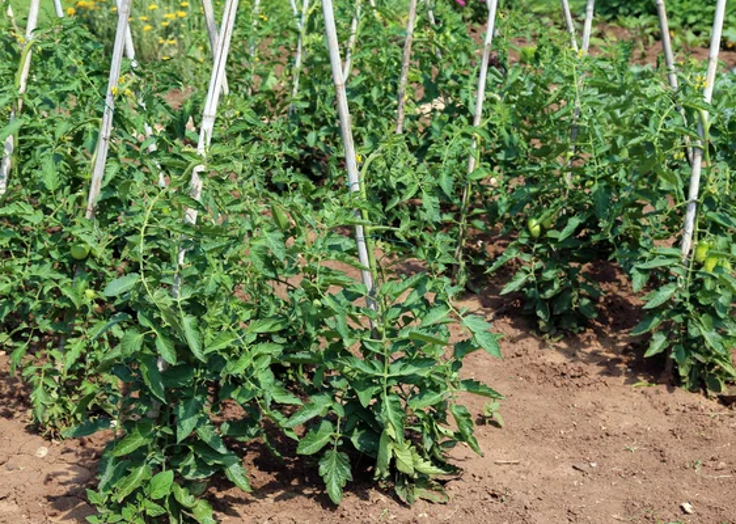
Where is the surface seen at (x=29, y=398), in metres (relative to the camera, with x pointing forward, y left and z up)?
(4.32, 1.35, -0.55)

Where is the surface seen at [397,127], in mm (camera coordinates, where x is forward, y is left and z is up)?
(5603, -153, 697)

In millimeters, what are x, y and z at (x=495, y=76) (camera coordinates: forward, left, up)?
(5494, -650, 944)

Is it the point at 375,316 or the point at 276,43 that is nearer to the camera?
the point at 375,316

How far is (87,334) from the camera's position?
12.8ft

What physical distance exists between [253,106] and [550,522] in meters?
3.29

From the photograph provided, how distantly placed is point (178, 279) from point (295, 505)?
38.1 inches

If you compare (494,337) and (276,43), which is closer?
(494,337)

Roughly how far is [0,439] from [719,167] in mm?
3116

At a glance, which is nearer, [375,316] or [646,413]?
[375,316]

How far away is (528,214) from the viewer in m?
5.03

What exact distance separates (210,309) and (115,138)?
1.08m

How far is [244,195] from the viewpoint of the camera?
3.66 metres

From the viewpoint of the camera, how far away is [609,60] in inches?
204

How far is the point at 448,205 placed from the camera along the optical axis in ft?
20.1

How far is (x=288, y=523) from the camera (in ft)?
12.2

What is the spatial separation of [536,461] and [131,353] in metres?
1.73

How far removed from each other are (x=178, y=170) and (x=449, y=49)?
7.46 feet

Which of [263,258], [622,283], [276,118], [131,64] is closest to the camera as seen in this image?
[263,258]

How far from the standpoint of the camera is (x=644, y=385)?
4.69m

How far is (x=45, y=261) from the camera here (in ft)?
13.1

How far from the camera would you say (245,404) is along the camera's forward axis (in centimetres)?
364

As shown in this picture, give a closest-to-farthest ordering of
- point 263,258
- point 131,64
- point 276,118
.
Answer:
1. point 263,258
2. point 131,64
3. point 276,118
